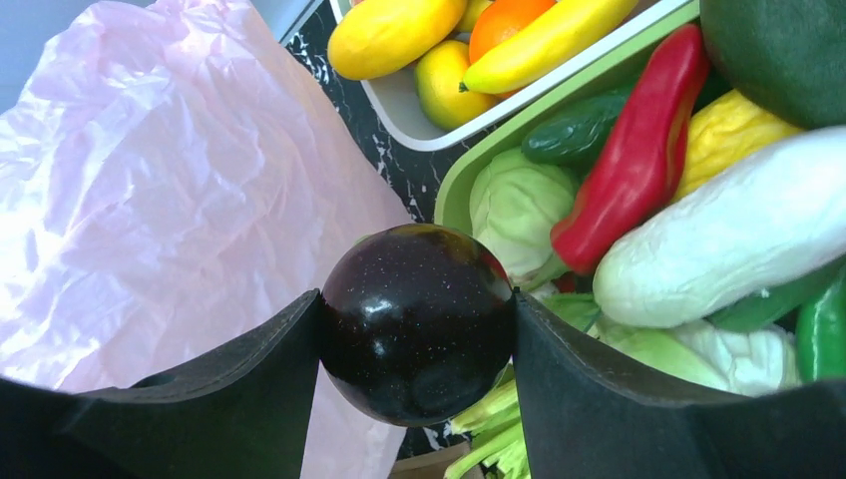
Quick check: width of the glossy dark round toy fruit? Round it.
2 inches
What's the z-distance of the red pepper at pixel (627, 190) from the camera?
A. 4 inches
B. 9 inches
B. 9 inches
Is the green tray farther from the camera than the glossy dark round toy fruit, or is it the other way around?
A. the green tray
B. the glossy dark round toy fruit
A. the green tray
